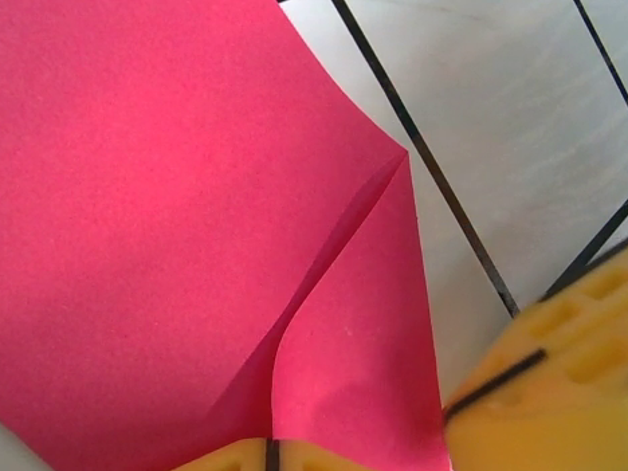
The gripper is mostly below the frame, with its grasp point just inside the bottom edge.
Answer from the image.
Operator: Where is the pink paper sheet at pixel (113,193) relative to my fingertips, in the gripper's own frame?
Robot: left 1.1 inches, up 1.7 inches, forward 0.8 inches
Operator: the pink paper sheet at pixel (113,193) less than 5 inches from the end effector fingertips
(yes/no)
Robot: yes
